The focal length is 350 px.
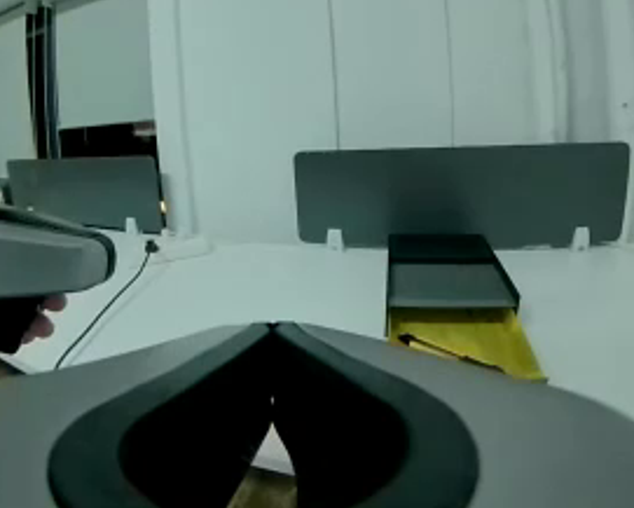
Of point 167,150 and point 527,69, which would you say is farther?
point 167,150

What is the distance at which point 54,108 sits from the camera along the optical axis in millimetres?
1219

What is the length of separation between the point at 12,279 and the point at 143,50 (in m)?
1.297

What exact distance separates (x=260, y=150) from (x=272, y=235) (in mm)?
254

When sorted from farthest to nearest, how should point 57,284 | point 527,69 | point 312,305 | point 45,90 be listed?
point 45,90
point 527,69
point 312,305
point 57,284

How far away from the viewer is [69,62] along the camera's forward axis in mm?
1129

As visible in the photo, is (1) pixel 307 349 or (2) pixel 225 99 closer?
(1) pixel 307 349

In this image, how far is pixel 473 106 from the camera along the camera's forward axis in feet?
2.669

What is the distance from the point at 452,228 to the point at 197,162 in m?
0.740

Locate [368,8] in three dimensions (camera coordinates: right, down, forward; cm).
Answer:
(14.9, -61.3, 75.6)

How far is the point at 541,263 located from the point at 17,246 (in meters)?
0.889

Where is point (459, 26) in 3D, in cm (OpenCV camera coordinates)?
(37.7, -54.1, 73.9)

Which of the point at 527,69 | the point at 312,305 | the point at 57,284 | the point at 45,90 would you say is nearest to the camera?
the point at 57,284

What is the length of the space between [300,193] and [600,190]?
28.10 inches

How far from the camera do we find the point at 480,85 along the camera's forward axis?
79.0 cm

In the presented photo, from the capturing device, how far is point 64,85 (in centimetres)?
117.3

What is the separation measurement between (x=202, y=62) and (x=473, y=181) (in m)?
0.805

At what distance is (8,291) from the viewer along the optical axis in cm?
12.6

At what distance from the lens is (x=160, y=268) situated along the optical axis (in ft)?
2.679

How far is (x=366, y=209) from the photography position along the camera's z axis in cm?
84.8

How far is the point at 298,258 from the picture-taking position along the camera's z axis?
2.843ft

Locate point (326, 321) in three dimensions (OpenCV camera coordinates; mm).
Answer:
(16, 116, 622)

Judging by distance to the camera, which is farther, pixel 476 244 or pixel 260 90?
pixel 260 90
